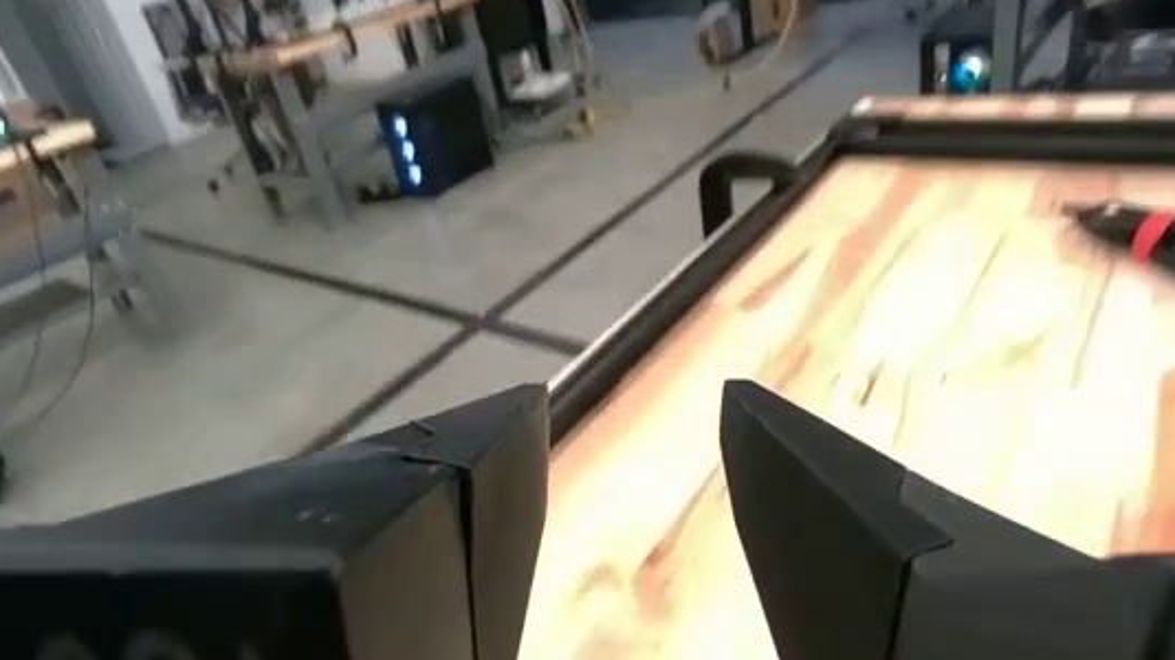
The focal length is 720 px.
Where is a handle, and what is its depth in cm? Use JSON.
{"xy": [742, 166], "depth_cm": 68.5}
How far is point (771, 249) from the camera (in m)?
0.61
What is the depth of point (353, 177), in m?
3.96
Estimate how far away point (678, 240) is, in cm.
263.3
